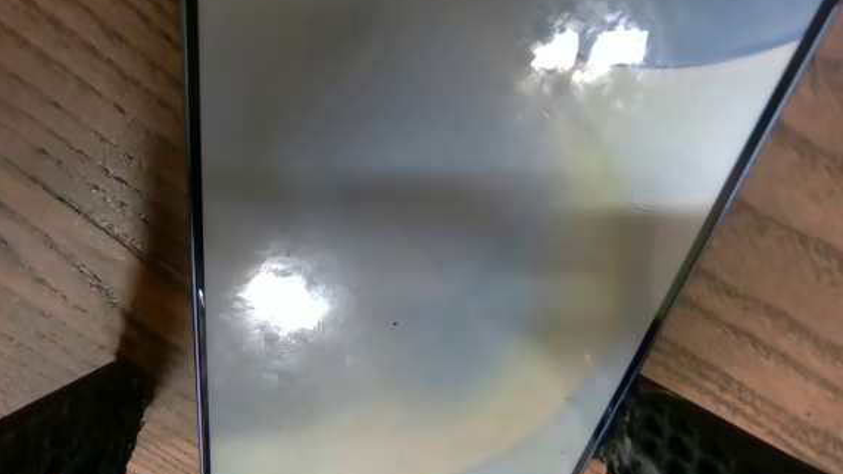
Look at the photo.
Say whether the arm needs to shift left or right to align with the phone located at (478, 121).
Right.
